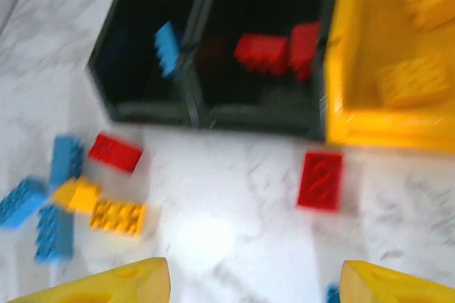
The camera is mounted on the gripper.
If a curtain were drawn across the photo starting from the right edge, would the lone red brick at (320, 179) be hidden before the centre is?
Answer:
yes
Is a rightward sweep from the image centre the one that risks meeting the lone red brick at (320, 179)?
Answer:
yes
